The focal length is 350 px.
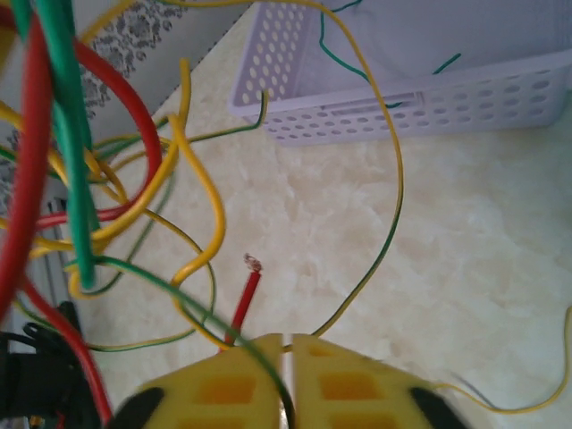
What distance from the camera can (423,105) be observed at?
0.816 ft

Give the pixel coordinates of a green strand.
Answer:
(193, 301)

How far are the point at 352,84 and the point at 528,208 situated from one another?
198 millimetres

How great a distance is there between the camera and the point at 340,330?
0.901 feet

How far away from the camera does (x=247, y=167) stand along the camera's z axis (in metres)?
0.388

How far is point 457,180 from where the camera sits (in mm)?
271

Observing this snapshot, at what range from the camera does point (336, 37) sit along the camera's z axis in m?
0.385

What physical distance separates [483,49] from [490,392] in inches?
10.50

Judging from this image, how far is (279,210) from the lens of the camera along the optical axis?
345 mm

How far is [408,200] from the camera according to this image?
0.934 feet

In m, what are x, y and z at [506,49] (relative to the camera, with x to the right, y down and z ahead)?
(0.180, -0.138, 0.285)

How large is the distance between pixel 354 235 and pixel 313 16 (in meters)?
0.276

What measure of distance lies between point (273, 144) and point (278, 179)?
0.150 feet

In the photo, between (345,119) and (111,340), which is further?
(111,340)

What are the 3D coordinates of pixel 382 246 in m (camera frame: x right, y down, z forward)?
(0.077, 0.022, 0.282)

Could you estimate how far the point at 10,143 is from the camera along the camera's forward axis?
50.4cm

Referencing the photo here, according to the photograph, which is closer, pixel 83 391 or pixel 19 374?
pixel 19 374

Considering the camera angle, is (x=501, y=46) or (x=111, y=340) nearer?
(x=501, y=46)
